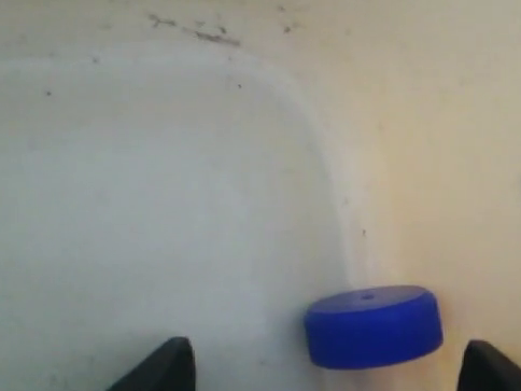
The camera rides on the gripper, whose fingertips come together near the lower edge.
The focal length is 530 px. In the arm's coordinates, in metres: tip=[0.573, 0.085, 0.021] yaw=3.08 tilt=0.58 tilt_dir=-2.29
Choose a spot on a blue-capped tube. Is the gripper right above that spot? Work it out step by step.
Blue-capped tube: at (374, 326)
Where the gripper would land: (308, 367)
Error right in the image ≈ 0.005 m
Error up in the image ≈ 0.011 m
Image right, in the arm's axes = (cos(yaw), sin(yaw)) = (cos(3.08), sin(3.08)) = (-0.998, 0.062)
Image up, in the arm's axes = (-sin(yaw), cos(yaw)) = (-0.062, -0.998)
Move = error right · image right + error up · image up = 0.005 · (-0.998, 0.062) + 0.011 · (-0.062, -0.998) = (-0.006, -0.011) m
New position = tip + move = (0.573, 0.085) + (-0.006, -0.011) = (0.567, 0.074) m
Distance to move = √((-0.006)² + (-0.011)²) = 0.013 m
Lined up (within 0.02 m)? 0.013 < 0.02, so yes
